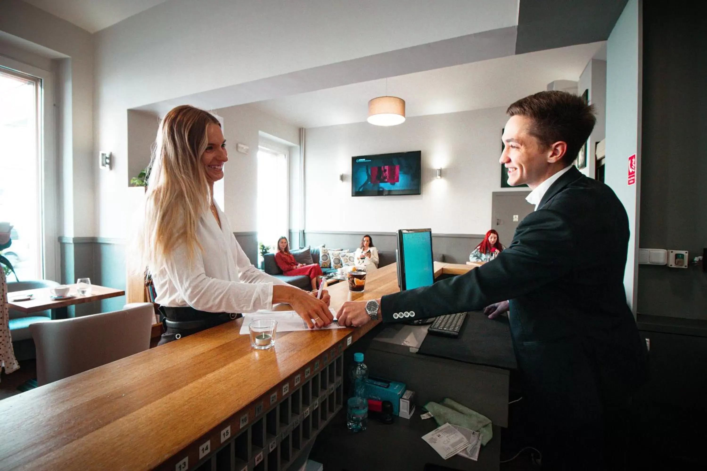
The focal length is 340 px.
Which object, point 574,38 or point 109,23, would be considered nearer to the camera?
point 574,38

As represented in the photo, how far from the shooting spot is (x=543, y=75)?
4453 millimetres

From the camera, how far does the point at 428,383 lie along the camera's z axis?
1.24 meters

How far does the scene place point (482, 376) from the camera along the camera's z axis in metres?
1.16

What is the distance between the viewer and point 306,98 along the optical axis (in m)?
5.34

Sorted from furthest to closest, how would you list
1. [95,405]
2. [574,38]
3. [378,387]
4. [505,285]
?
[574,38] → [378,387] → [505,285] → [95,405]

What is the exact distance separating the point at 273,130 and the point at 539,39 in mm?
4930

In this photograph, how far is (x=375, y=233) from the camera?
662cm

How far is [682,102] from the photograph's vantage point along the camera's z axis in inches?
64.9

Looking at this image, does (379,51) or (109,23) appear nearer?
(379,51)

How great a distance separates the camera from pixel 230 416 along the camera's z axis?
59cm

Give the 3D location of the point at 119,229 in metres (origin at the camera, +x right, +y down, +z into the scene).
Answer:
(-2.64, -0.07, 3.84)

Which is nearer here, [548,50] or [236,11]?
[236,11]

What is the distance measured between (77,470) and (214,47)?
3.50 m

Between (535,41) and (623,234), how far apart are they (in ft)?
6.16

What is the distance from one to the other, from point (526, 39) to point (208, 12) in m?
2.77

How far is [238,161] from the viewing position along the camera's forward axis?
17.4 feet

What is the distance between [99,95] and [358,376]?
14.9 ft

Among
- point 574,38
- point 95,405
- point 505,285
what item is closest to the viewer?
point 95,405

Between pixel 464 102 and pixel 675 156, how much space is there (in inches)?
166

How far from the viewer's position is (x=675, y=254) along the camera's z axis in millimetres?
1657

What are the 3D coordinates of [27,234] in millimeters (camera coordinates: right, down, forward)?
(-3538, -14, 3678)

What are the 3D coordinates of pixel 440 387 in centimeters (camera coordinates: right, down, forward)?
(31, 55, 122)
